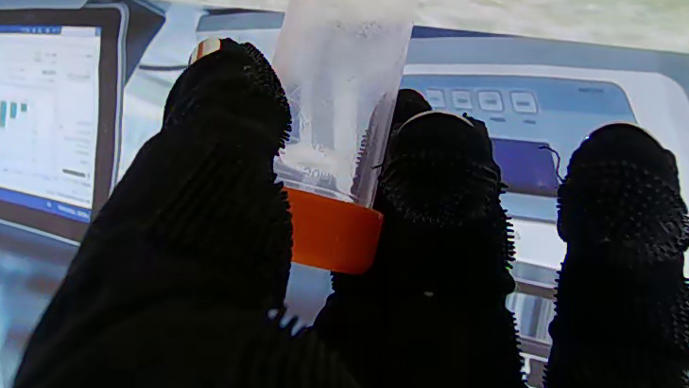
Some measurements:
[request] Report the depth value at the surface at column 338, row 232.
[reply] The surface at column 338, row 232 sits about 11.3 cm away.
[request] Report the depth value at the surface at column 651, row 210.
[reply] The surface at column 651, row 210 sits about 9.4 cm away.
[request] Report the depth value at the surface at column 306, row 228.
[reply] The surface at column 306, row 228 sits about 11.2 cm away.
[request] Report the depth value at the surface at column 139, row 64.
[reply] The surface at column 139, row 64 sits about 79.9 cm away.
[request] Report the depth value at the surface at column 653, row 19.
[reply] The surface at column 653, row 19 sits about 35.2 cm away.
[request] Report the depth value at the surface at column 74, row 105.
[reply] The surface at column 74, row 105 sits about 82.7 cm away.
